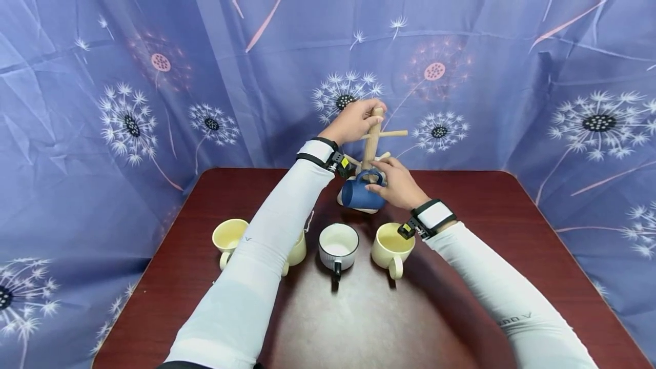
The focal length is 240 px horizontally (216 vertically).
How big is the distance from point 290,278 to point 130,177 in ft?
1.313

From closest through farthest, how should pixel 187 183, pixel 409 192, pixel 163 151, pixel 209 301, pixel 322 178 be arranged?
pixel 209 301, pixel 322 178, pixel 409 192, pixel 163 151, pixel 187 183

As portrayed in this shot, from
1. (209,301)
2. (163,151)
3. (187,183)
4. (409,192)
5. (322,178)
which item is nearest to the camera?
(209,301)

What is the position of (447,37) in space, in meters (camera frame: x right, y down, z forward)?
(0.241, -0.321, 0.482)

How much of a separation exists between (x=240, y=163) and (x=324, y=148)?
0.460 metres

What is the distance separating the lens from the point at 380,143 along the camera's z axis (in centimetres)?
71.7

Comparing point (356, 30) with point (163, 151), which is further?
point (163, 151)

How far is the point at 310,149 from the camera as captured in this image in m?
0.412

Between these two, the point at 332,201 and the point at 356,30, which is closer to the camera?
the point at 356,30

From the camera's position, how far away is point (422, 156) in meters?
0.735

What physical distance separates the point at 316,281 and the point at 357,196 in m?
0.231

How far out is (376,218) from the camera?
653 millimetres

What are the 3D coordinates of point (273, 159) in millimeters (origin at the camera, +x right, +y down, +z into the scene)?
(-162, -86, 766)

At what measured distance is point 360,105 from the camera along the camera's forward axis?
17.66 inches

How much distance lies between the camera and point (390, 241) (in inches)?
21.75

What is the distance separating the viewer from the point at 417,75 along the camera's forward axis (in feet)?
1.807

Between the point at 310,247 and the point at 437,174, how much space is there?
0.541m

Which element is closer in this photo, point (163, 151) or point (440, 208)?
point (440, 208)

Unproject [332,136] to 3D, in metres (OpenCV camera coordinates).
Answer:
(0.014, -0.092, 0.425)

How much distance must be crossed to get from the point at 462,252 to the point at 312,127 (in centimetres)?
47.0

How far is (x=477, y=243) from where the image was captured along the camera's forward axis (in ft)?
1.276

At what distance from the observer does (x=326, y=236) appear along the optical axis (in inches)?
20.71

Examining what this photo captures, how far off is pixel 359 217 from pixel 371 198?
0.292 feet
